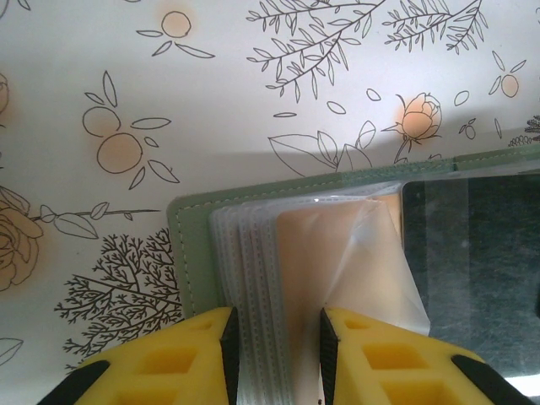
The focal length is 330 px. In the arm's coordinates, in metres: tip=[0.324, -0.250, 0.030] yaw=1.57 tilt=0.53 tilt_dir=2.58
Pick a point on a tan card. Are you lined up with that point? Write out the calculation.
Tan card: pixel (329, 253)
Going straight down, the gripper lands at: (279, 323)
Offset right in the image ≈ 0.014 m
Offset up in the image ≈ 0.020 m
Image right, in the arm's axes = (cos(yaw), sin(yaw)) = (cos(1.57), sin(1.57)) = (0.001, 1.000)
Image up, in the arm's axes = (-sin(yaw), cos(yaw)) = (-1.000, 0.001)
Move = offset right · image right + offset up · image up = 0.014 · (0.001, 1.000) + 0.020 · (-1.000, 0.001) = (-0.020, 0.014) m
Goal = tip + move = (0.324, -0.250) + (-0.020, 0.014) = (0.304, -0.236) m
Length of the move = √((-0.020)² + 0.014²) = 0.024 m
Lined up (within 0.02 m)? 0.024 ≥ 0.02, so no
